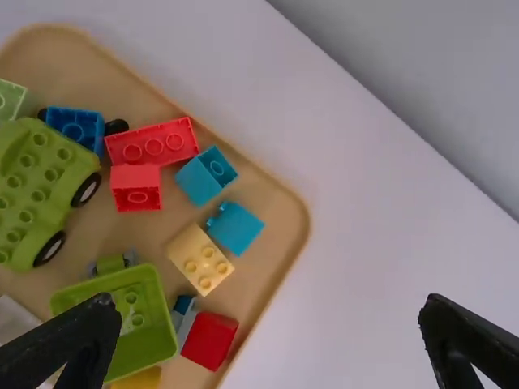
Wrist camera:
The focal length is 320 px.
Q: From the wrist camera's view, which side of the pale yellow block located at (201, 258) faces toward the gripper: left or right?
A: right
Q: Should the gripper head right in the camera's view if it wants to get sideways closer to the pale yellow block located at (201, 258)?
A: no
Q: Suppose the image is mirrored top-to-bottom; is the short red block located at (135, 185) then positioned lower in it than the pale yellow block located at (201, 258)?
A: yes
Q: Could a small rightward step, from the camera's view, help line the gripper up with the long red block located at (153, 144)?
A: no
